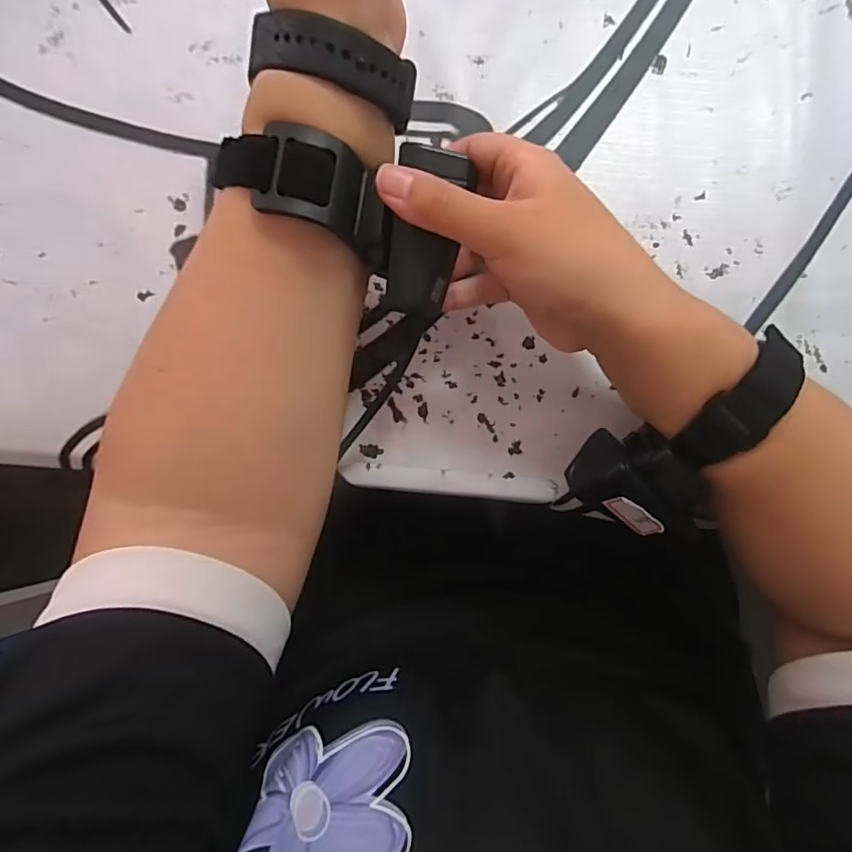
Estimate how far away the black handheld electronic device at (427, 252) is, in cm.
23.0
